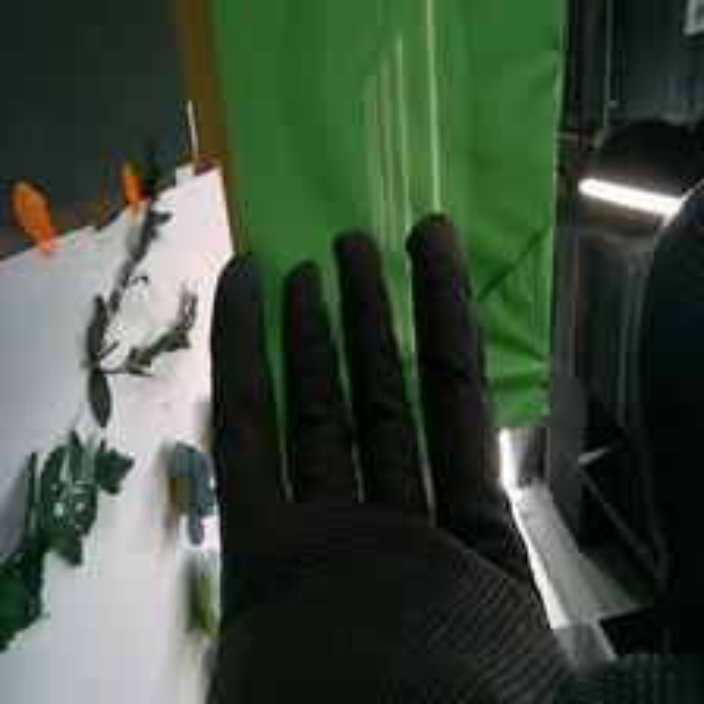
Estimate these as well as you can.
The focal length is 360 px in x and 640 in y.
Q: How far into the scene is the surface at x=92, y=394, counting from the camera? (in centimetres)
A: Approximately 20.9 centimetres
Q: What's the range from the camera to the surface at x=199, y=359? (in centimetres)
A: Approximately 34.4 centimetres
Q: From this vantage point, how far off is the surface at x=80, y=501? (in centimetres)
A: Approximately 19.3 centimetres
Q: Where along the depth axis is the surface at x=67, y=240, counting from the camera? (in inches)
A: Approximately 8.0 inches
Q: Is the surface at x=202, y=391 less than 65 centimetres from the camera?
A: Yes
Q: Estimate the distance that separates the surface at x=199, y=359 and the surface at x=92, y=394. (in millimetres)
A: Approximately 136 millimetres
